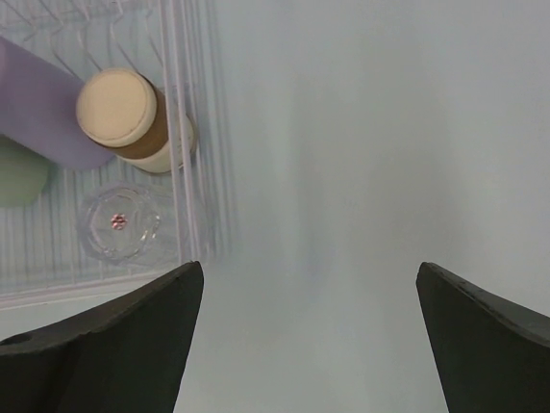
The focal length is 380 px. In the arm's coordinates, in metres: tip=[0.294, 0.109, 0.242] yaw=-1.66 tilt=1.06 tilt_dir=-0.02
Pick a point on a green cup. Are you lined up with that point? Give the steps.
Green cup: pixel (24, 170)
Where the gripper would land if it went straight down: (340, 284)
Error right in the image ~ -0.302 m
Error up in the image ~ 0.111 m
Image right, in the arm's axes = (cos(yaw), sin(yaw)) = (cos(-1.66), sin(-1.66)) = (-0.089, -0.996)
Image up, in the arm's axes = (-sin(yaw), cos(yaw)) = (0.996, -0.089)
Move = error right * image right + error up * image up = -0.302 * (-0.089, -0.996) + 0.111 * (0.996, -0.089) = (0.137, 0.291) m
Target = tip + move = (0.294, 0.109) + (0.137, 0.291) = (0.431, 0.400) m
Length of the move = sqrt(0.137**2 + 0.291**2) = 0.322 m
Lined up (within 0.02 m)? 0.322 >= 0.02, so no
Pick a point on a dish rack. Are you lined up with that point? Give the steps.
Dish rack: pixel (159, 36)
Where the gripper would land if it went straight down: (340, 284)
Error right in the image ~ -0.199 m
Error up in the image ~ 0.277 m
Image right, in the arm's axes = (cos(yaw), sin(yaw)) = (cos(-1.66), sin(-1.66)) = (-0.089, -0.996)
Image up, in the arm's axes = (-sin(yaw), cos(yaw)) = (0.996, -0.089)
Move = error right * image right + error up * image up = -0.199 * (-0.089, -0.996) + 0.277 * (0.996, -0.089) = (0.294, 0.174) m
Target = tip + move = (0.294, 0.109) + (0.294, 0.174) = (0.588, 0.283) m
Length of the move = sqrt(0.294**2 + 0.174**2) = 0.342 m
Lined up (within 0.02 m)? 0.342 >= 0.02, so no
